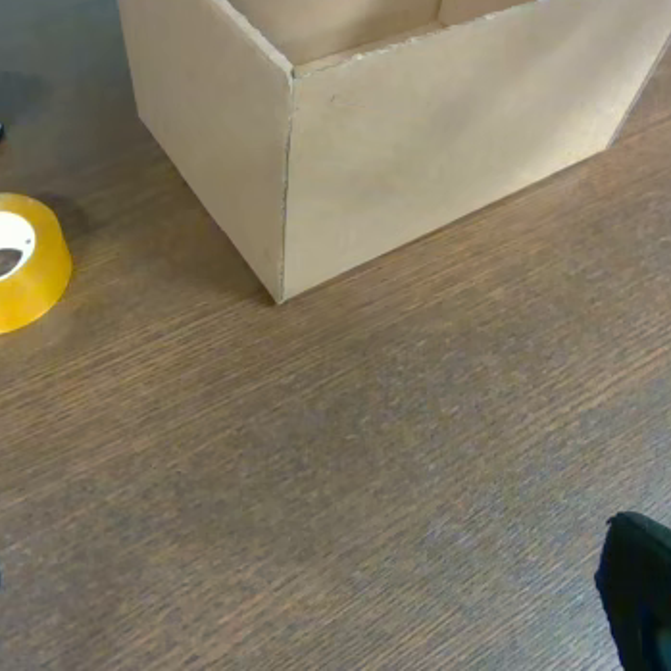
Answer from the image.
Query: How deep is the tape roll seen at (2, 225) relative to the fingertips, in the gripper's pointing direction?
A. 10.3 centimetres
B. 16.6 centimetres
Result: B.
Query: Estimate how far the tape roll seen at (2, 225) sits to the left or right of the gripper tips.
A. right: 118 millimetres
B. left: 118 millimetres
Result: B.
